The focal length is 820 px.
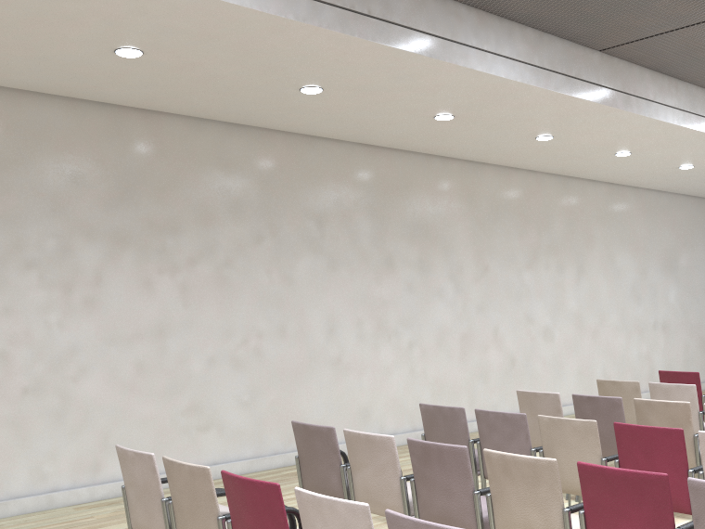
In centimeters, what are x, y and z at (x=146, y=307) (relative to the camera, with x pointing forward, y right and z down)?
(760, -190, 40)

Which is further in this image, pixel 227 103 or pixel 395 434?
pixel 395 434

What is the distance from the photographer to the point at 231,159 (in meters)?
8.32

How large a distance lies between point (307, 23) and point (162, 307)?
3337mm

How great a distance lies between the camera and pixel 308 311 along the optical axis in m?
8.86

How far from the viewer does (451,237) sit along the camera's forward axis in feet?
34.3

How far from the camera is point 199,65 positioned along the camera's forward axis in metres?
6.34

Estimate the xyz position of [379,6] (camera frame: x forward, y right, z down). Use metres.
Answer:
(5.93, 0.20, -1.83)

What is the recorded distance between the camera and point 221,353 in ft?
26.6

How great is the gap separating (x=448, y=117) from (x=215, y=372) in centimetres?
339

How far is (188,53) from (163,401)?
10.8 feet

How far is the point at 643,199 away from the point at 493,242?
13.3 ft

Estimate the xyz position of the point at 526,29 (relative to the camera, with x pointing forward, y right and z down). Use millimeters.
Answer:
(7081, 1485, -2004)

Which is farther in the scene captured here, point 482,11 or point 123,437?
point 123,437

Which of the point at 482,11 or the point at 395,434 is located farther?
the point at 395,434

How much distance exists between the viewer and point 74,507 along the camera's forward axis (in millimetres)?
6908

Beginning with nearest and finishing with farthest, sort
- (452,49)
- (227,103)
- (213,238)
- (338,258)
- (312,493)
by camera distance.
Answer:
(312,493), (452,49), (227,103), (213,238), (338,258)

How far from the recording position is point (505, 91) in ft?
23.9

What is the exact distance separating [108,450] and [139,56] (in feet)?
11.3

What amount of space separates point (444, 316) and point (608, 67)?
370 centimetres

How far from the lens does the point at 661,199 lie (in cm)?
1409

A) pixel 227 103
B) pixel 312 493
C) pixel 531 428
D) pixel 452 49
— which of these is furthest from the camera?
pixel 227 103

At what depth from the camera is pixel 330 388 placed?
9.00 meters
